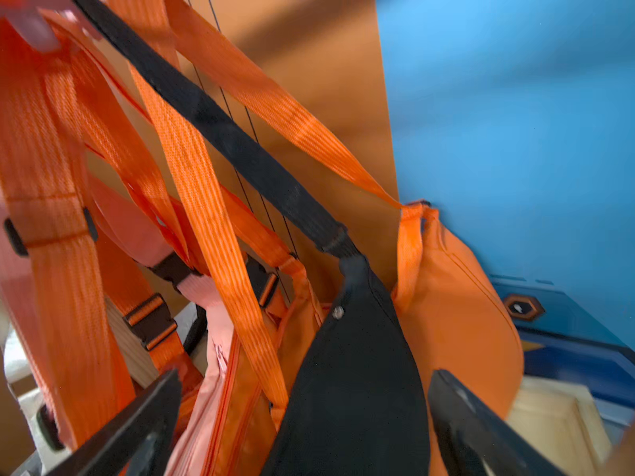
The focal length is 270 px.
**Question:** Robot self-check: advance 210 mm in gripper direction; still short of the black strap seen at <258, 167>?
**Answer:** no

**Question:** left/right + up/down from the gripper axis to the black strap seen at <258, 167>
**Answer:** You'd move 2.9 cm to the left and 4.9 cm up.

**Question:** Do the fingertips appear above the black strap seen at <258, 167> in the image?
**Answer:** No.

